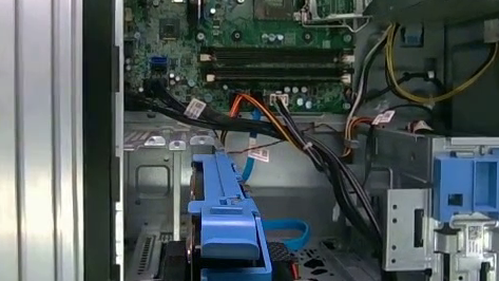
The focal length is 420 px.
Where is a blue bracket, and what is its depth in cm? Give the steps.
Pixel: (493, 184)
Opposite edges: (485, 155), (485, 213)
Span in the image = 213 - 155 = 58 px
True span ≈ 4.2 cm
Depth = focal length × true span / span in the image = 420 × 4.2 / 58 = 30.4 cm
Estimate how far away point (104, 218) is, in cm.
28.8
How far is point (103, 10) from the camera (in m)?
0.28
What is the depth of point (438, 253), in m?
0.31
